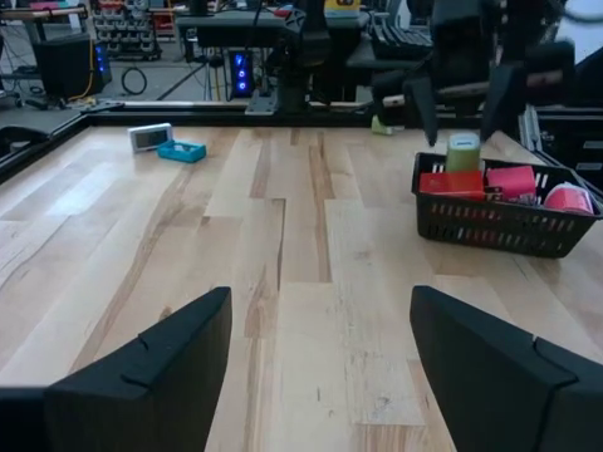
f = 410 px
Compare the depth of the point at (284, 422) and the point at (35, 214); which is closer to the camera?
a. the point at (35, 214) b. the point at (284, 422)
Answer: b
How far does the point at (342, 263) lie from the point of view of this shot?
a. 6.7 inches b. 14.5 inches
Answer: b
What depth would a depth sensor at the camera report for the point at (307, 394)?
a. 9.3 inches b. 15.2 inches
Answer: a
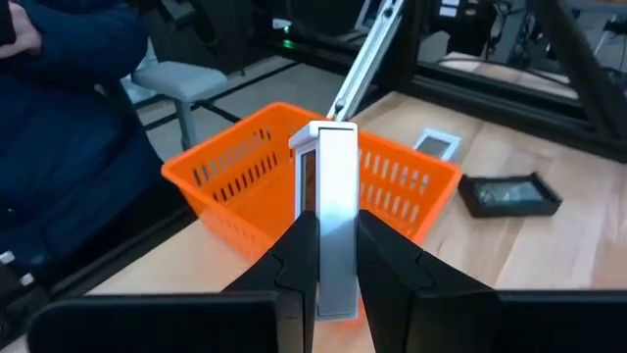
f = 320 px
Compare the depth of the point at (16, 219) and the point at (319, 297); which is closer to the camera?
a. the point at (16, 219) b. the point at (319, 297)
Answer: b
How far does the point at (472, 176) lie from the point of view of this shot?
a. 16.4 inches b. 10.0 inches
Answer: b
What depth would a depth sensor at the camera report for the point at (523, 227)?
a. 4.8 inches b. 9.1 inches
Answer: b
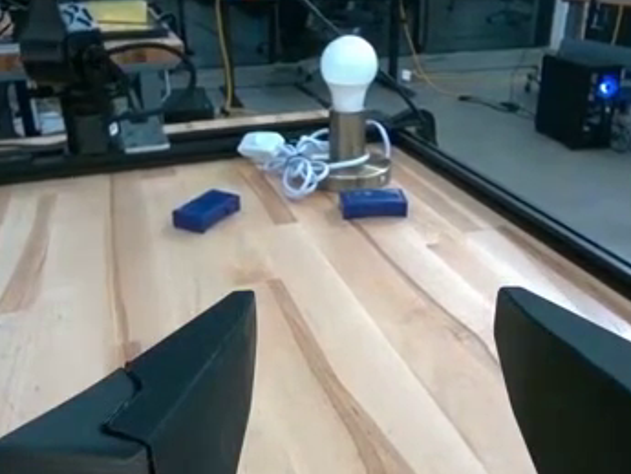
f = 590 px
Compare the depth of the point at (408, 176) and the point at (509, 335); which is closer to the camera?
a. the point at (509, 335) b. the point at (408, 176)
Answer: a
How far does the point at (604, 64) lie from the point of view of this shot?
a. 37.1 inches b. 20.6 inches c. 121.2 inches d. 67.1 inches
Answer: c
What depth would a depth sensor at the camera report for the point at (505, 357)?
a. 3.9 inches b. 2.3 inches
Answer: a
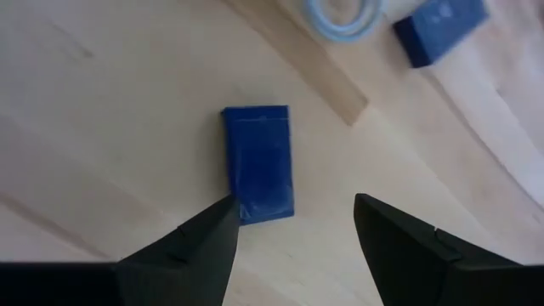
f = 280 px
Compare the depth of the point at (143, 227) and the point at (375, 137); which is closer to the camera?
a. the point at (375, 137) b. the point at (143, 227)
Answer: b
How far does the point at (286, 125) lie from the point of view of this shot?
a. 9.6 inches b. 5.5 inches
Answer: b
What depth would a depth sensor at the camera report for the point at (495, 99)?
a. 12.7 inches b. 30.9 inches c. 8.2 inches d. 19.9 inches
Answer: c
